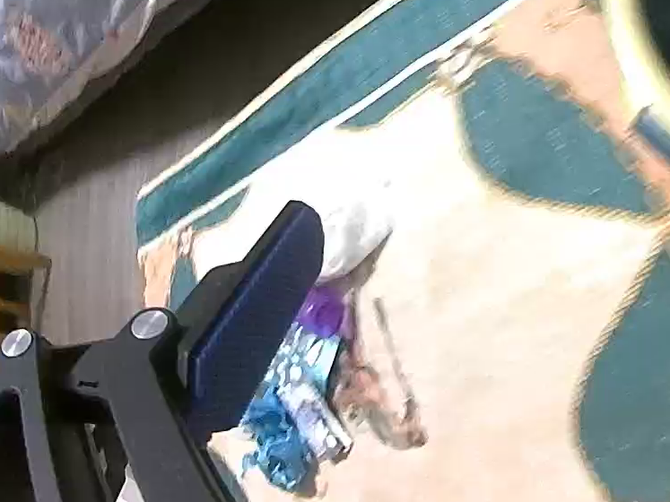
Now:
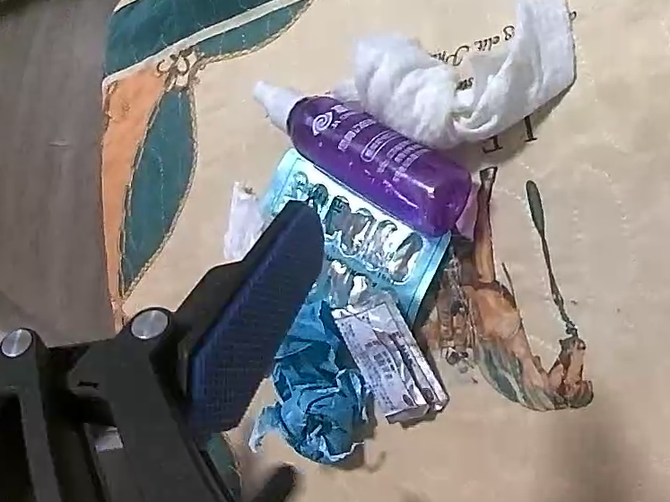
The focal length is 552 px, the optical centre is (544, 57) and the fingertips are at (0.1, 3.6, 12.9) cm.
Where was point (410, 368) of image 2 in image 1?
[325, 423]
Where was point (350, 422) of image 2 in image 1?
[299, 461]
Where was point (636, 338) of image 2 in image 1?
[447, 401]
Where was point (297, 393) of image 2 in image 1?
[265, 443]
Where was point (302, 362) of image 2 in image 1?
[265, 423]
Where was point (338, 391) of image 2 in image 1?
[288, 440]
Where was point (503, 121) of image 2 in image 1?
[349, 263]
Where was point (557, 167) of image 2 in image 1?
[388, 289]
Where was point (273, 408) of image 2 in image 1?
[251, 454]
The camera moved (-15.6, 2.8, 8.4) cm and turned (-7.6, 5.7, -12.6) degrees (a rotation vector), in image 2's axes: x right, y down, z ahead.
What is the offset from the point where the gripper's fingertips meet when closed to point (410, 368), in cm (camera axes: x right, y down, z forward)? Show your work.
In image 1: (325, 423)
Lens distortion: too large to triangulate
Depth by eye ≈ 20.2 cm
Right of the camera ≈ -5.6 cm
Down from the camera ≈ 13.2 cm
From the fingertips = (right, down, depth) - fingertips = (-5.6, 13.2, 20.2) - (0.1, 3.6, 12.9) = (-5.7, 9.6, 7.3) cm
Would closing now pinch that exact spot? no
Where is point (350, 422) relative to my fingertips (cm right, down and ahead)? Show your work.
In image 1: (299, 461)
Lens distortion: too large to triangulate
Depth by eye ≈ 19.8 cm
Right of the camera ≈ -8.8 cm
Down from the camera ≈ 16.5 cm
From the fingertips = (right, down, depth) - fingertips = (-8.8, 16.5, 19.8) - (0.1, 3.6, 12.9) = (-8.9, 12.9, 6.9) cm
Would closing now pinch that exact spot? no
